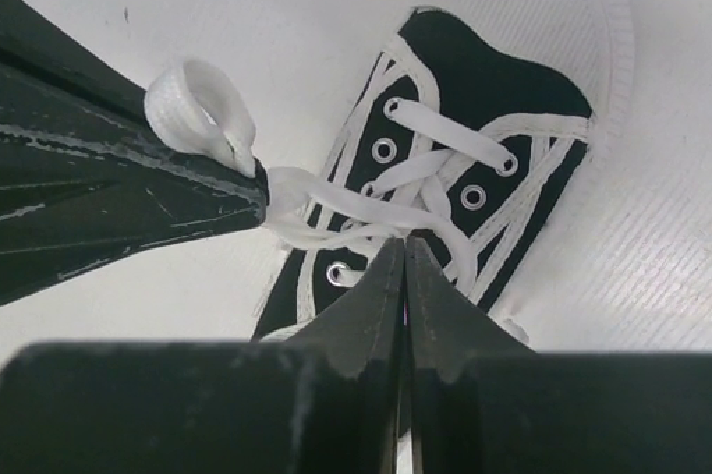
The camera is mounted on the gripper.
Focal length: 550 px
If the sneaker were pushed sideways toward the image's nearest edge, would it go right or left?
Right
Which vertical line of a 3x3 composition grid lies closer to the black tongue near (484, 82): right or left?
Right
